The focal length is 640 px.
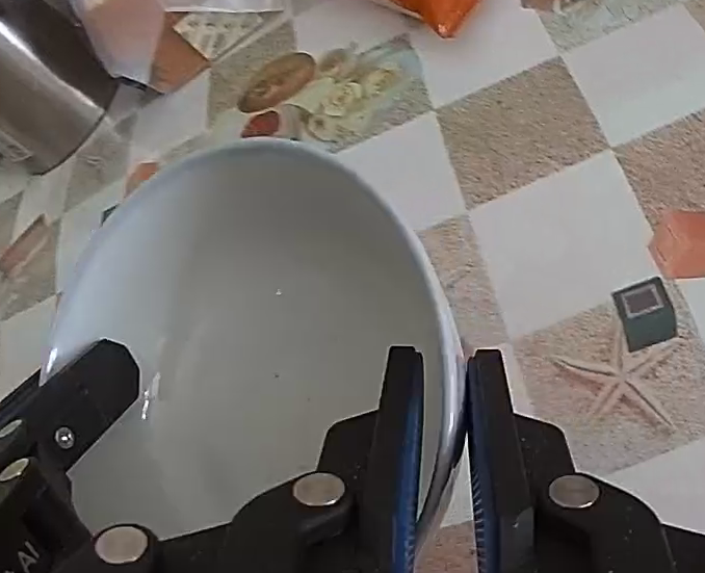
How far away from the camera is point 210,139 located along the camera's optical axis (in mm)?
367

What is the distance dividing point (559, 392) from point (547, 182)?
0.291 ft

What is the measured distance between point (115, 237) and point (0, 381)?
0.971ft

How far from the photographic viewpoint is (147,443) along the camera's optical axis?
0.564 ft

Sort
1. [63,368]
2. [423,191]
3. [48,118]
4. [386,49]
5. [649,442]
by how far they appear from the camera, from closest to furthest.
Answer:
[63,368] → [649,442] → [423,191] → [386,49] → [48,118]

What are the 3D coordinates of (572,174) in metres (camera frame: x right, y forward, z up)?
(0.090, 0.249, 0.045)

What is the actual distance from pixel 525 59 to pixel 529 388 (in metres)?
0.157

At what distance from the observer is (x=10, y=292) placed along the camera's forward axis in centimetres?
41.9

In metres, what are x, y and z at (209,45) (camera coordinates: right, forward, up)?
(-0.096, 0.387, 0.153)

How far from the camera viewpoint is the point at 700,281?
0.209m

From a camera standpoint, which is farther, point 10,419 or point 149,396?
point 149,396

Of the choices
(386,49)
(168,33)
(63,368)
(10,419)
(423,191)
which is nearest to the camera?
(10,419)

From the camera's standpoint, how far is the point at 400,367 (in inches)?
4.48

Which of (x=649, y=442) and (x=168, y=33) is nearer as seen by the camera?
(x=649, y=442)

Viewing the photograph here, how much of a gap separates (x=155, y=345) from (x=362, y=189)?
0.265ft

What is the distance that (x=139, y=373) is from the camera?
176 mm

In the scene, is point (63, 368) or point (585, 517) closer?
point (585, 517)

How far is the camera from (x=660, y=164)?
0.759 feet

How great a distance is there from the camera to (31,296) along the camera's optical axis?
1.320ft

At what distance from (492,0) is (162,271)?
23.6cm

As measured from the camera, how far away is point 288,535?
0.074 metres

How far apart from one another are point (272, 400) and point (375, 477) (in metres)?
0.079

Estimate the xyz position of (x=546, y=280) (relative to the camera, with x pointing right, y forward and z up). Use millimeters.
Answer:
(75, 240, 2)
